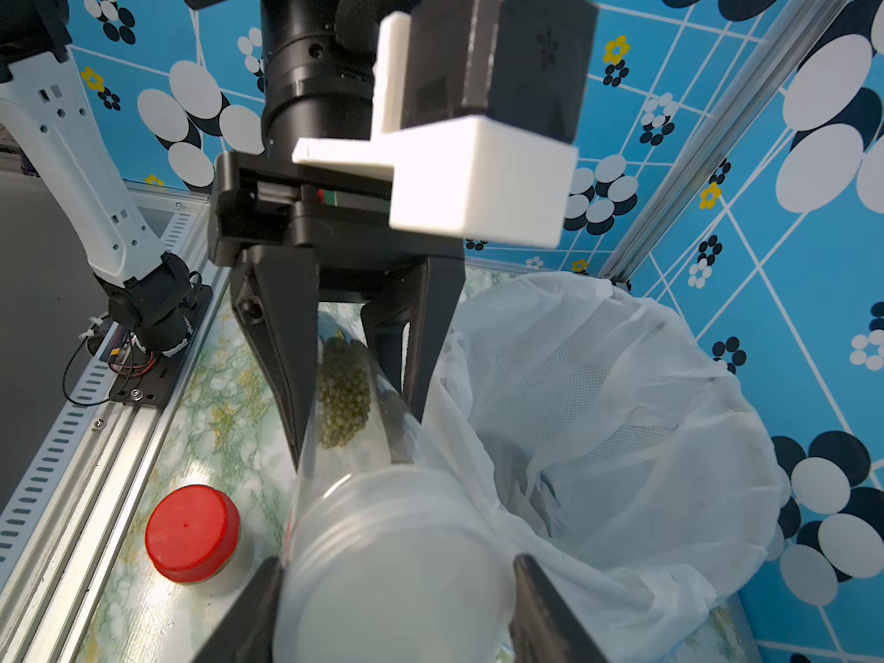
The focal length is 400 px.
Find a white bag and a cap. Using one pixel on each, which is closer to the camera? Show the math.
White bag: pixel (583, 400), depth ≈ 40.5 cm
Cap: pixel (195, 520), depth ≈ 35.0 cm
Compare the depths: 35.0 < 40.5
Closer to the camera: cap
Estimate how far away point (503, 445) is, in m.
0.508
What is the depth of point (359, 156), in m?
0.115
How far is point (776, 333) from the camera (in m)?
0.492
